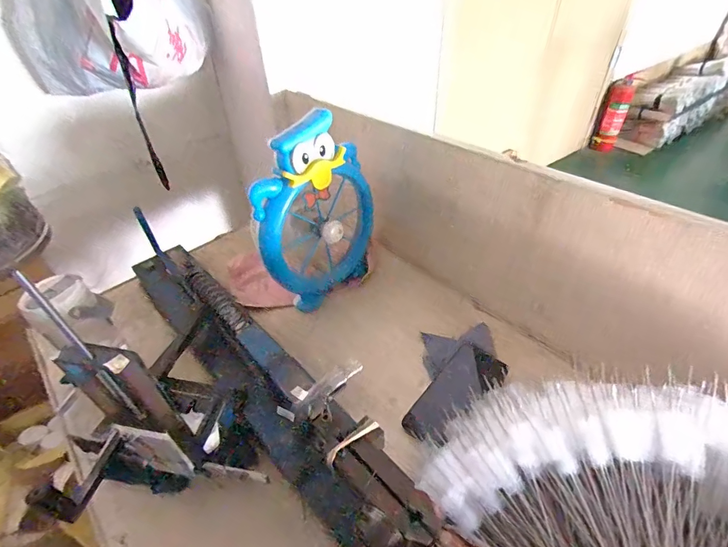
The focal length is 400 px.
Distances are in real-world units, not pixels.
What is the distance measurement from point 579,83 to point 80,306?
8.895 ft

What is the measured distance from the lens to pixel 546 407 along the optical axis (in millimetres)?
384

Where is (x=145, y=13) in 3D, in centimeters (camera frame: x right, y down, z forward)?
(-35.4, -42.1, 64.1)

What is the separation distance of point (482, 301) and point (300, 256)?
32.3 centimetres

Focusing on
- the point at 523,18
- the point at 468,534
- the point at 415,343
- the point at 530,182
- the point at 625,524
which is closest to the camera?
the point at 625,524

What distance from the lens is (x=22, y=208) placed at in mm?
220

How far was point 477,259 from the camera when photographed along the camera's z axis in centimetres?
67.7

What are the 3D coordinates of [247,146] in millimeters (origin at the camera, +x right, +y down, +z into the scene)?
(-373, -405, 1265)

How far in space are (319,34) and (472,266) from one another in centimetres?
70.0

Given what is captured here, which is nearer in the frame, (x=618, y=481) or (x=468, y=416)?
(x=618, y=481)

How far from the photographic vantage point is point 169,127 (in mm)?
1006

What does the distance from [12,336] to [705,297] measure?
1325 mm

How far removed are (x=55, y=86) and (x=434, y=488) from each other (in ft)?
3.325

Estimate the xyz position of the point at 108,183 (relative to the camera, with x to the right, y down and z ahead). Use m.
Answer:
(-0.592, -0.208, 0.917)

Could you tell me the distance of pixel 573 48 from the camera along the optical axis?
2147 mm

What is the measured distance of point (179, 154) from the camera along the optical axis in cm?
109.5

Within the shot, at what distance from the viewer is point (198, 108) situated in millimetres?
1048

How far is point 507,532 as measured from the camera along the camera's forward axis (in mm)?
385

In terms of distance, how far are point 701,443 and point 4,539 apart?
0.772m

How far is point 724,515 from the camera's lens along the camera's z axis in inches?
13.72

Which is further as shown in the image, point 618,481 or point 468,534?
point 468,534

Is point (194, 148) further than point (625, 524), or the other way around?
point (194, 148)

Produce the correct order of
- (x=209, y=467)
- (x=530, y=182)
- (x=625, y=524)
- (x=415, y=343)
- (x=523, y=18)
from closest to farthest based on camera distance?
1. (x=625, y=524)
2. (x=209, y=467)
3. (x=530, y=182)
4. (x=415, y=343)
5. (x=523, y=18)
